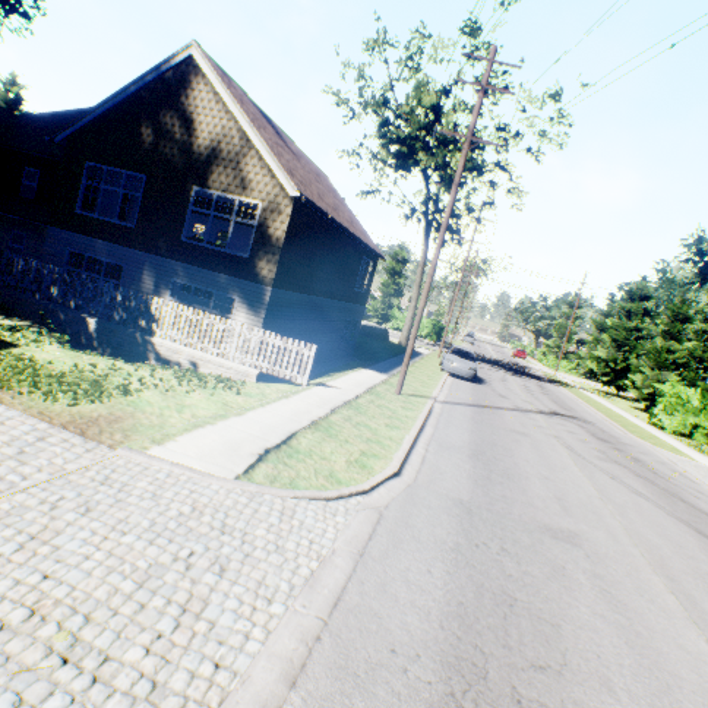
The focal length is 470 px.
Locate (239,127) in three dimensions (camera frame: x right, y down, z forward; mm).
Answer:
(-4177, -8243, 16624)

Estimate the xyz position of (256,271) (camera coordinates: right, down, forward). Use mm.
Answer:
(-3516, -3024, 16771)

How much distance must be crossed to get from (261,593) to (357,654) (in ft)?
3.48

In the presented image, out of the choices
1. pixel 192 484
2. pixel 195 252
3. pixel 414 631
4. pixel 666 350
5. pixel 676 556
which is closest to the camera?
pixel 414 631

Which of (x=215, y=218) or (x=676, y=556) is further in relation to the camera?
(x=215, y=218)

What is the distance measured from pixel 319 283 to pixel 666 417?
854 inches

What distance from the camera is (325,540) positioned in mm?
5863

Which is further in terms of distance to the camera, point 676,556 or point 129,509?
point 676,556

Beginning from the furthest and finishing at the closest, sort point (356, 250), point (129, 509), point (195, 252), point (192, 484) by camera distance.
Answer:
point (356, 250) → point (195, 252) → point (192, 484) → point (129, 509)

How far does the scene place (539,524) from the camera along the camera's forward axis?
8.35 metres

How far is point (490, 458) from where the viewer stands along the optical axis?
38.5ft

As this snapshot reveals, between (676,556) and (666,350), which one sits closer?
(676,556)

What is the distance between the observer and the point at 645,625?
19.6 ft

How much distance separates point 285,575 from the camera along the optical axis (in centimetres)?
497

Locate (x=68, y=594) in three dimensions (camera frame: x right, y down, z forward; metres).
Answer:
(-2.33, 1.95, 3.92)

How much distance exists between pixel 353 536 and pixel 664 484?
12103mm

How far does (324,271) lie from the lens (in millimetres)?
21402

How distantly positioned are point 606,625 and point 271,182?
15438 millimetres

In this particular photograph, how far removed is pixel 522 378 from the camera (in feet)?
128

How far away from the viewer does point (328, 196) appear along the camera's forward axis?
77.6 ft

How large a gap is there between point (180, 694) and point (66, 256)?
19618 mm

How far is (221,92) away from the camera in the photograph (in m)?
16.3

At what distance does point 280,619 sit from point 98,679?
150cm
